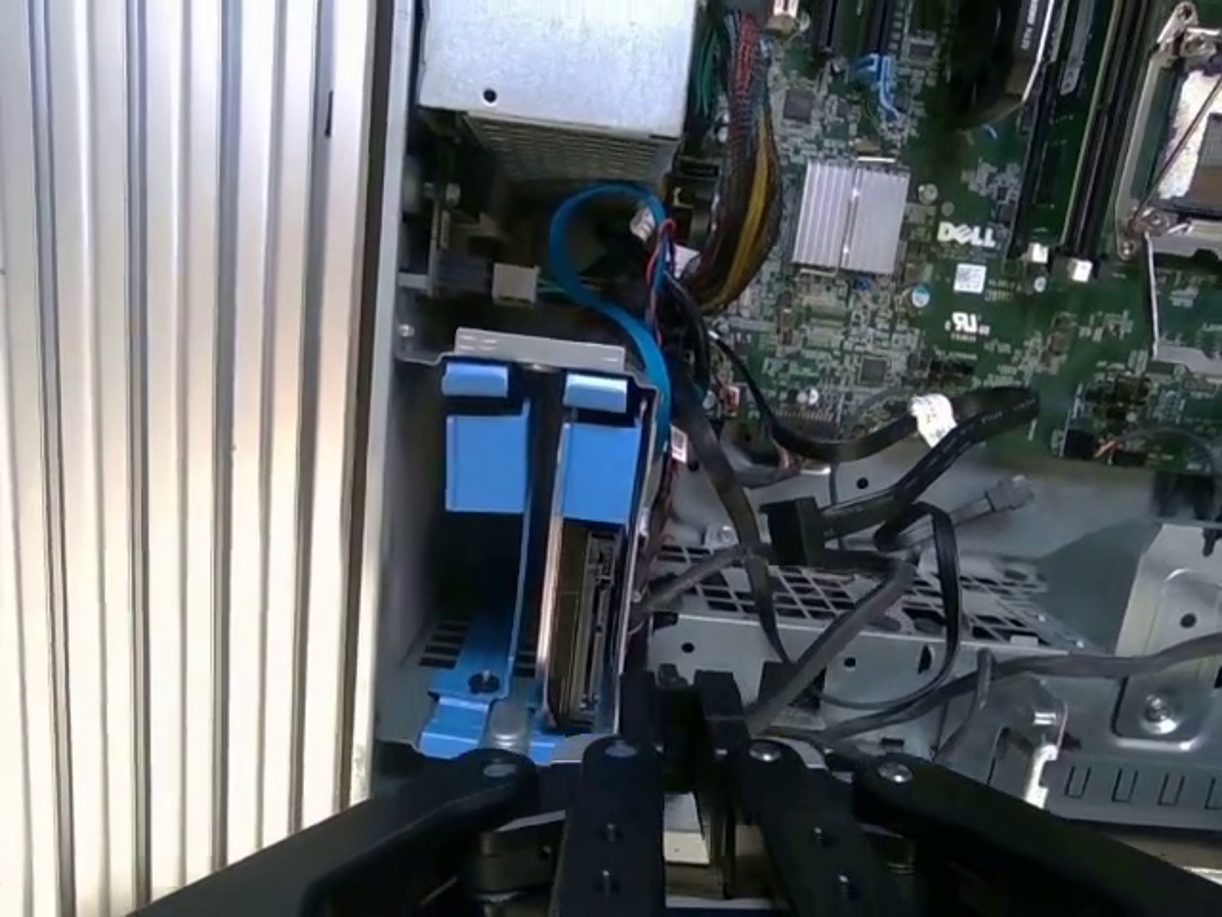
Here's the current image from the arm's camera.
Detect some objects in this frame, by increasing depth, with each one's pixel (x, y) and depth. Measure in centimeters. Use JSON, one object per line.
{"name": "silver heat sink", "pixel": [558, 90], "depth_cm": 17.5}
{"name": "black cable", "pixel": [984, 673], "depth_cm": 23.2}
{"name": "black cable", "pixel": [705, 444], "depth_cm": 23.8}
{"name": "blue cable", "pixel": [650, 352], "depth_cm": 24.2}
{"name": "black cable", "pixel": [1074, 665], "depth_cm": 24.3}
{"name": "black cable", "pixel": [694, 319], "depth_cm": 25.4}
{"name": "black cable", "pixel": [946, 549], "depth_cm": 28.3}
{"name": "blue cable", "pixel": [877, 71], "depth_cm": 29.5}
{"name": "green circuit board", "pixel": [957, 312], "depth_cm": 33.0}
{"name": "corrugated metal panel", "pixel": [182, 182], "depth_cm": 33.1}
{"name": "black cable", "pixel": [997, 405], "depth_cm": 33.6}
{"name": "black cable", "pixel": [751, 478], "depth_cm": 33.8}

